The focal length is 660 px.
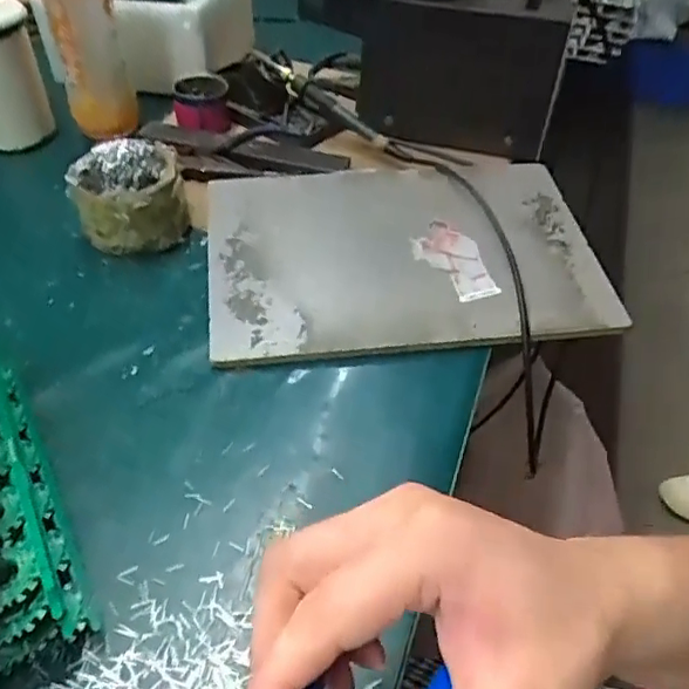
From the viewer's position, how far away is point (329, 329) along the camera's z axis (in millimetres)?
463

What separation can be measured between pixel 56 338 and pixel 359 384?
21.7cm

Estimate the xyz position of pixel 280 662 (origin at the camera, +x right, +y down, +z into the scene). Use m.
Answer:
(-0.019, 0.093, 0.192)

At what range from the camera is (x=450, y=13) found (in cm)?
60.5

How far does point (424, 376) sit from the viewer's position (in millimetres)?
451

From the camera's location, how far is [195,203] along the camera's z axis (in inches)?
22.18

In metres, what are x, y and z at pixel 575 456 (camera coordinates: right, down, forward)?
(0.265, 0.128, 0.752)

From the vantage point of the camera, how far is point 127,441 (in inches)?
15.76

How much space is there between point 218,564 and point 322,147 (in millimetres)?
477

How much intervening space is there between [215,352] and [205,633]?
18.7 centimetres

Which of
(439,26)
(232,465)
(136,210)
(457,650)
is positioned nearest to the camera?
(457,650)

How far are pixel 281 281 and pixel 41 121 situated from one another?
35.2 cm

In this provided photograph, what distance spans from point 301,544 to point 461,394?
25.7 cm

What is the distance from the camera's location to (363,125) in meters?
0.636

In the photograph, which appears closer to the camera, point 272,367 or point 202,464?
point 202,464

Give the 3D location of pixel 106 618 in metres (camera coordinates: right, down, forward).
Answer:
(-0.115, 0.132, 0.318)

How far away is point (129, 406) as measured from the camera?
1.379 feet

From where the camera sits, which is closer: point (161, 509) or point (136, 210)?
point (161, 509)

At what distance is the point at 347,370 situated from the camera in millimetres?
442

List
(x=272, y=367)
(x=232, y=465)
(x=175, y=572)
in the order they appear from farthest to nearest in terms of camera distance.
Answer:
1. (x=272, y=367)
2. (x=232, y=465)
3. (x=175, y=572)

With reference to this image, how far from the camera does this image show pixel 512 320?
1.540 ft

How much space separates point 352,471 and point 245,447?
0.217ft

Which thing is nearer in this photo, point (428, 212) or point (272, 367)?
point (272, 367)
